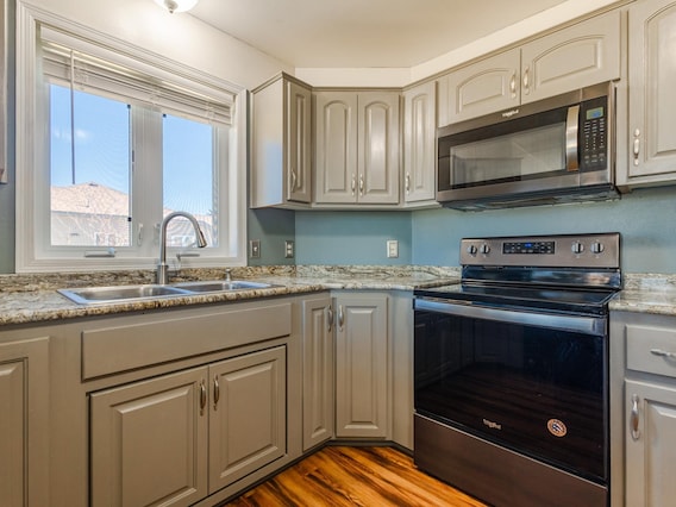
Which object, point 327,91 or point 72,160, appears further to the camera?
point 327,91

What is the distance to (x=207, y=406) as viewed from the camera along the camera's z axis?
1.44 meters

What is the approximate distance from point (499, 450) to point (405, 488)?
46 cm

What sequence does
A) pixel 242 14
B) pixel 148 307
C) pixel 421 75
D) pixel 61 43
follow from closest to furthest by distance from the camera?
pixel 148 307 → pixel 61 43 → pixel 242 14 → pixel 421 75

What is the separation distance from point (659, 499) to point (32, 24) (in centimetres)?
292

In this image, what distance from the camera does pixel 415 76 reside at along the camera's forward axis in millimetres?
2571

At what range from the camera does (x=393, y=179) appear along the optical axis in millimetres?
2263

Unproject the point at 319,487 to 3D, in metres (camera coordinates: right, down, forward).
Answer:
(-0.08, 1.05, 1.64)

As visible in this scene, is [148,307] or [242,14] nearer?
[148,307]

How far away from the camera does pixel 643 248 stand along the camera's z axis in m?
1.65

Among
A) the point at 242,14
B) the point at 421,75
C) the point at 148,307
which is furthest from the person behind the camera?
the point at 421,75

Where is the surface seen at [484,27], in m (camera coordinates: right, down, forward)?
(0.86, -1.32, 2.13)

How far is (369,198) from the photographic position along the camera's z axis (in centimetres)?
228

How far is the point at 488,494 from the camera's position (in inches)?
60.2

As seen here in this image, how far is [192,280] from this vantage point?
6.66 feet

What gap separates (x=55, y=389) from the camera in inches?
42.7

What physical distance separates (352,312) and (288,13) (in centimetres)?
166

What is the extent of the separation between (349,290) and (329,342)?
291 millimetres

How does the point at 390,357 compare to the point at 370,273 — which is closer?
the point at 390,357

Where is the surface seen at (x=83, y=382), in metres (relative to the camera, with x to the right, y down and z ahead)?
(-0.79, 0.40, 1.14)

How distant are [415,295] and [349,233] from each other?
2.89 feet

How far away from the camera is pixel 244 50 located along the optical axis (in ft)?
7.56

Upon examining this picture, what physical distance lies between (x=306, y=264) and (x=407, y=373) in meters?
1.07
